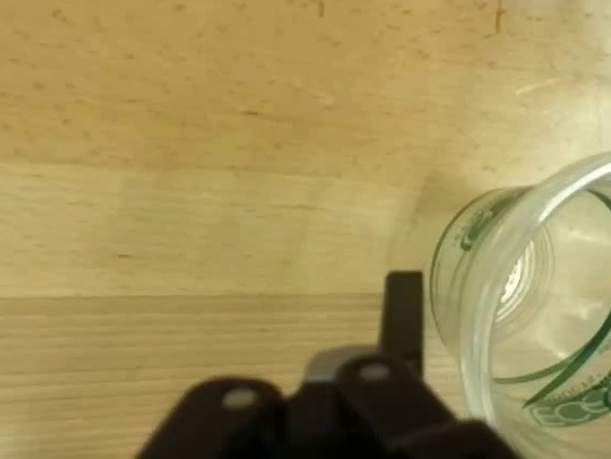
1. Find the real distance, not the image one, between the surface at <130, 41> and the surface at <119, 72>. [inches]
I'd say 0.4 inches.
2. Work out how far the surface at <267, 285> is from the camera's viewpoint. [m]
Approximately 0.282 meters.
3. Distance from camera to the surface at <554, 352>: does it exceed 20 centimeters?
yes
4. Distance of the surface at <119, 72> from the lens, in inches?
10.6 inches, roughly.
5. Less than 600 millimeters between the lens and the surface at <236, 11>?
yes
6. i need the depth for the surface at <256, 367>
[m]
I'd estimate 0.284 meters.
